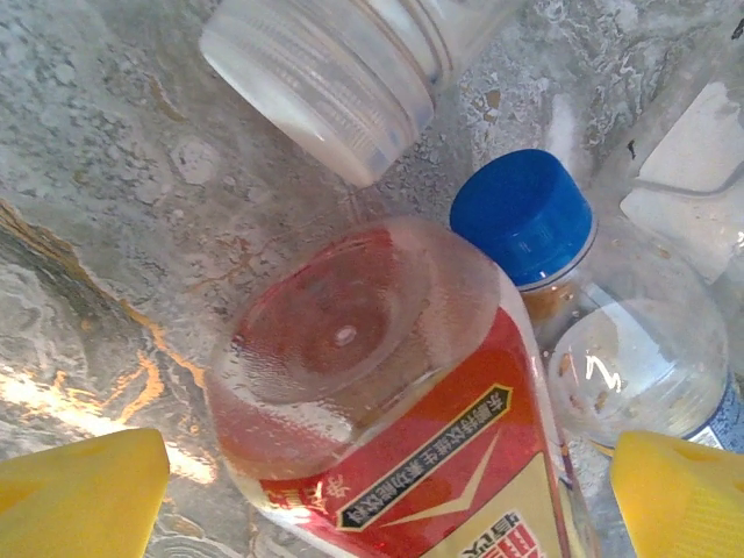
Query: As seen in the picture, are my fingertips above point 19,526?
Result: Yes
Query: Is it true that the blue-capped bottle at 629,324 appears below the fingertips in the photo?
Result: No
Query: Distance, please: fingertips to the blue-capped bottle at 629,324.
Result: Approx. 8.1cm
